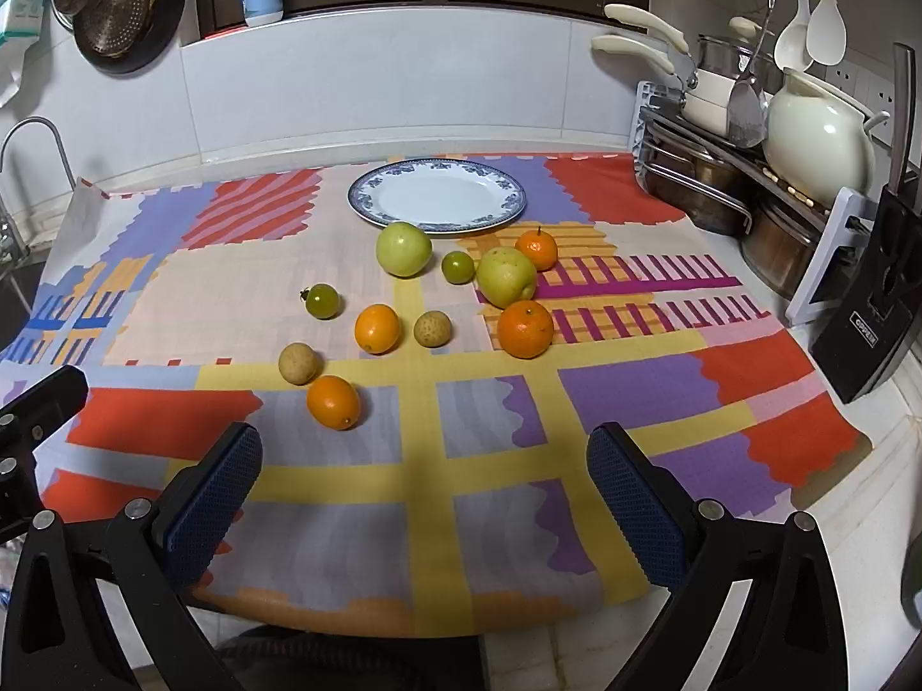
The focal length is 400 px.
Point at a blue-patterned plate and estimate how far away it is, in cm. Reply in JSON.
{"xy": [438, 194], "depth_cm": 49.0}
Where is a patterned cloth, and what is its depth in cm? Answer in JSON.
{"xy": [452, 515], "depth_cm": 19.2}
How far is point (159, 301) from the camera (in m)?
0.342
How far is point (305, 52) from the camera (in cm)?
46.1
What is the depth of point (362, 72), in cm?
49.2
